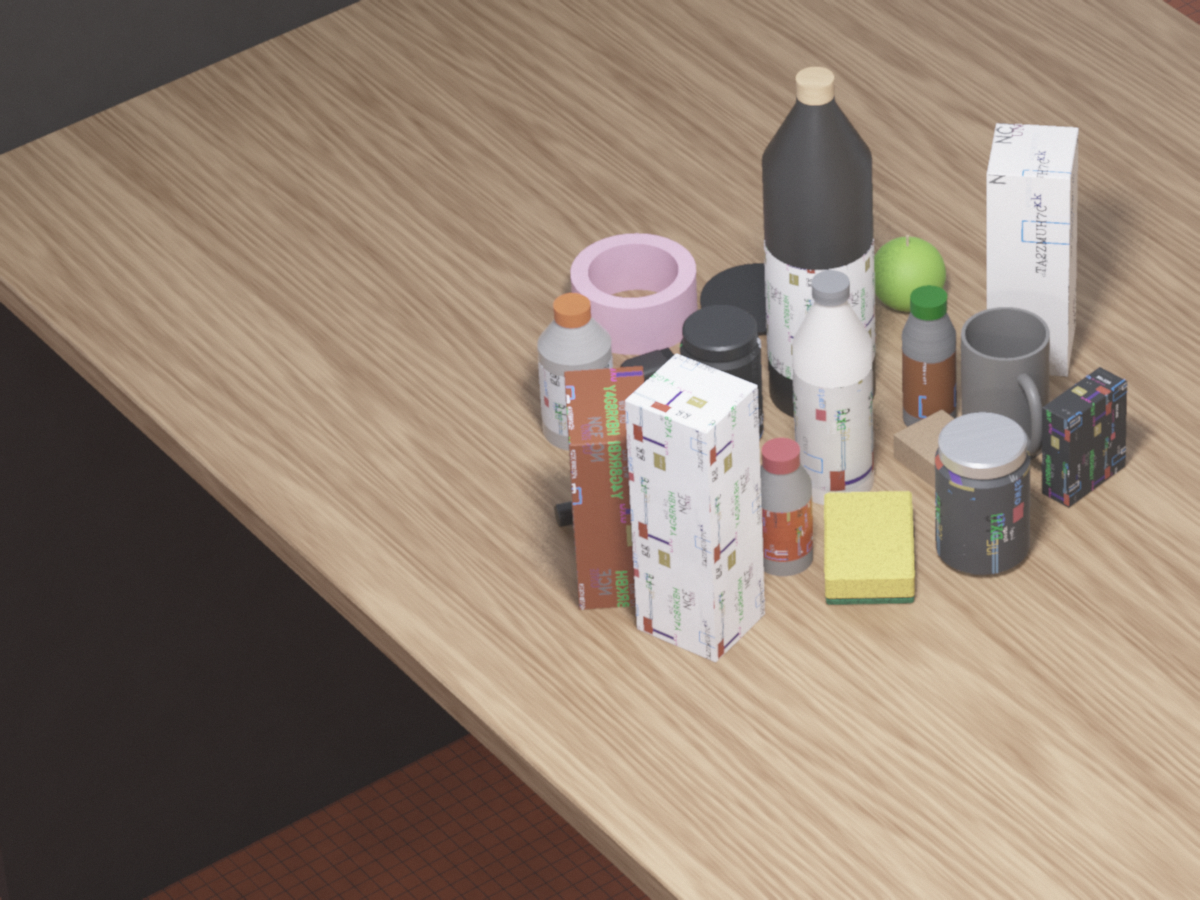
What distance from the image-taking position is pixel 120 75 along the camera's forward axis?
15.352ft

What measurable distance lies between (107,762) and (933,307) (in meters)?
1.244

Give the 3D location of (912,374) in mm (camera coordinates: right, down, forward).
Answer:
(252, -61, 4242)

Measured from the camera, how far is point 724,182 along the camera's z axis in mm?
4560

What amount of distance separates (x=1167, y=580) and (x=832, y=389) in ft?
0.990

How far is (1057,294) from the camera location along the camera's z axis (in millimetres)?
4274

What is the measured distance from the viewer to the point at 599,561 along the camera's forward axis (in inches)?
161.06

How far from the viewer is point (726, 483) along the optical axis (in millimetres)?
3978

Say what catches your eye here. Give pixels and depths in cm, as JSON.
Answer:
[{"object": "box", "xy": [696, 506], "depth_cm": 397.6}]

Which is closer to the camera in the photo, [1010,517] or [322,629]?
[1010,517]

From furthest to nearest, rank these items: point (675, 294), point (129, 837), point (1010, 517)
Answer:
1. point (129, 837)
2. point (675, 294)
3. point (1010, 517)

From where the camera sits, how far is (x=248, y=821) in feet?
17.295

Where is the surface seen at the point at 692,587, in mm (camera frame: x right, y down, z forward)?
(71, 105, 4032)

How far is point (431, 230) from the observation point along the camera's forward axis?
4525mm

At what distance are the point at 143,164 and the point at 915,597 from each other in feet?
2.951

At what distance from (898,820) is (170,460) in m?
1.242

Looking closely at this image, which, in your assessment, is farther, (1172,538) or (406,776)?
(406,776)

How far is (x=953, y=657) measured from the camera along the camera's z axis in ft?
13.311
